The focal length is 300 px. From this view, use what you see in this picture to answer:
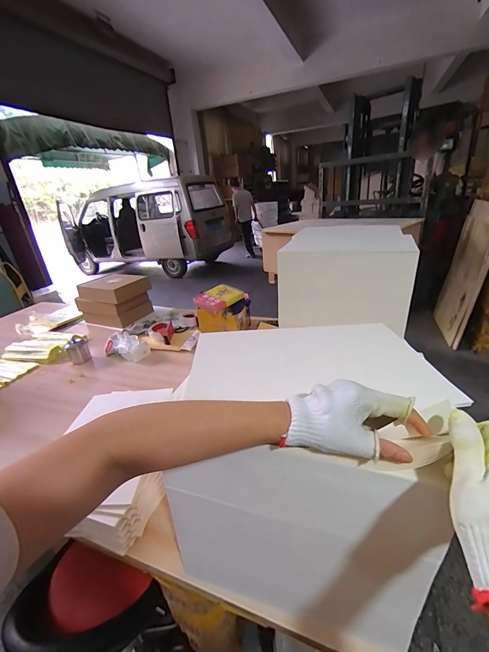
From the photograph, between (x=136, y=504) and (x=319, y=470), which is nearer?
(x=319, y=470)

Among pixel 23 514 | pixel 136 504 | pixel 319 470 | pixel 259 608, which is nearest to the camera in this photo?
pixel 23 514

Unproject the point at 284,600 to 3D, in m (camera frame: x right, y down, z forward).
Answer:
(0.068, 0.469, 0.508)

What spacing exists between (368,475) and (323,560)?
0.202m

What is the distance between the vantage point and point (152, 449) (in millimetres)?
315

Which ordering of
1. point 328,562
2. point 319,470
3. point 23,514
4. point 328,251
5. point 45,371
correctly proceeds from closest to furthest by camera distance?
point 23,514
point 319,470
point 328,562
point 328,251
point 45,371

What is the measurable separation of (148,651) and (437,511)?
143.3 centimetres

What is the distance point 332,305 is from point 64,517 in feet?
2.817

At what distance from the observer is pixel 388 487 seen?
0.330m

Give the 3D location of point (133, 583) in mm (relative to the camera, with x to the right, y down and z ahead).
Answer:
(-315, 732, 844)

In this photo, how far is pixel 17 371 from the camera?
149.6 cm

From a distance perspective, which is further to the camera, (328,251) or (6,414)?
(6,414)

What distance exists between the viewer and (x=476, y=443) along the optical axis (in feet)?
0.890

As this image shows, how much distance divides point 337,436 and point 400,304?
682mm

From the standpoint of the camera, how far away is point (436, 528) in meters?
0.331

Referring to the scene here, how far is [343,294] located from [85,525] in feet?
2.954

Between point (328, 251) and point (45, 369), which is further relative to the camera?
point (45, 369)

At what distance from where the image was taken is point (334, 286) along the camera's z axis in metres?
0.940

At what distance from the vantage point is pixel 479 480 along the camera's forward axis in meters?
0.255

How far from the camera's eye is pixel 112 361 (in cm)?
141.6

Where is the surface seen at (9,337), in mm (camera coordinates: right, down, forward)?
(-1541, 75, 1950)

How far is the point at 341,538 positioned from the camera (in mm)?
397

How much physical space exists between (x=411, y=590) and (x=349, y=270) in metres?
0.734
